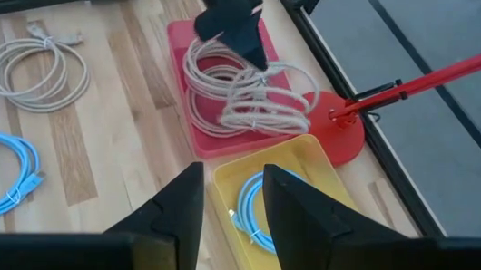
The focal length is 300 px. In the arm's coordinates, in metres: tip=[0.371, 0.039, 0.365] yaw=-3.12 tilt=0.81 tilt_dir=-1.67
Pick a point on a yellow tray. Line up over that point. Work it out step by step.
Yellow tray: pixel (298, 155)
Going straight down, the gripper lands at: (182, 242)
Offset right in the picture ~ 0.200 m
Offset up in the picture ~ 0.147 m
Picture right, in the arm's axes = (cos(yaw), sin(yaw)) = (cos(-3.12), sin(-3.12)) = (-1.000, -0.022)
Picture up, in the arm's axes = (-sin(yaw), cos(yaw)) = (0.022, -1.000)
Move = offset right * picture right + offset up * picture up = 0.200 * (-1.000, -0.022) + 0.147 * (0.022, -1.000) = (-0.197, -0.151) m
Goal = tip + move = (0.371, 0.039) + (-0.197, -0.151) = (0.174, -0.112) m
Length of the move = sqrt((-0.197)**2 + (-0.151)**2) = 0.248 m
Lined up before the move (within 0.02 m)? 0.248 >= 0.02, so no
